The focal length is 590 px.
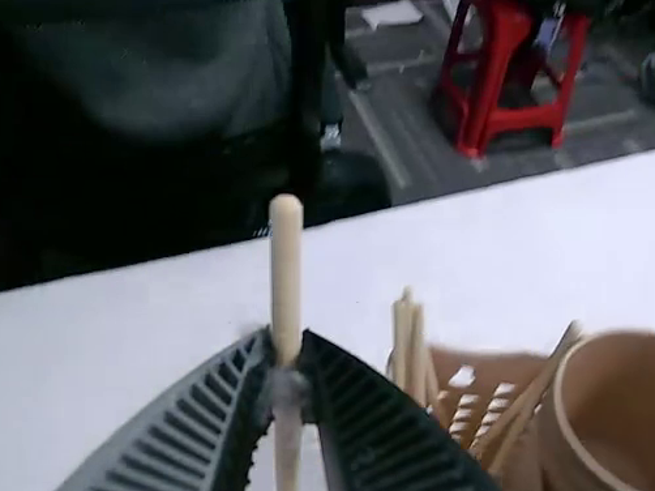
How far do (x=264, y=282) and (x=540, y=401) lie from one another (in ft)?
0.92

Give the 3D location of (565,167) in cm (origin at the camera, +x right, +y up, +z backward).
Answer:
(68.3, 22.3, -170.9)

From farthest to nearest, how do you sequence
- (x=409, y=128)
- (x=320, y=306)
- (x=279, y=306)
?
(x=409, y=128) → (x=320, y=306) → (x=279, y=306)

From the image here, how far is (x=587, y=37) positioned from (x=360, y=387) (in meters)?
2.37

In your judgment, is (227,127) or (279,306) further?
(227,127)

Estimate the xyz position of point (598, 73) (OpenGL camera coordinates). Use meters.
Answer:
(0.908, 0.576, -2.001)

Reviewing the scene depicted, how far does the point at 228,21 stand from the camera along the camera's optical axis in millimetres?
617

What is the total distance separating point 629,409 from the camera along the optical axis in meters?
0.28

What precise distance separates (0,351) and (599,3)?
1543 mm

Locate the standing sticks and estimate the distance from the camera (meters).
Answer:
(407, 340), 0.282 meters

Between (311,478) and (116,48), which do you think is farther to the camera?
(116,48)

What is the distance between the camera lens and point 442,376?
307 mm

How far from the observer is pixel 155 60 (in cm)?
63.2

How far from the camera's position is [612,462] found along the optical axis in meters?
0.29

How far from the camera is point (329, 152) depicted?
845 mm

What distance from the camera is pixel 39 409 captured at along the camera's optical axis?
430mm

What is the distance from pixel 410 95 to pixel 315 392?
1.91m

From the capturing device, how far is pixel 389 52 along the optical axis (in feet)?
6.88
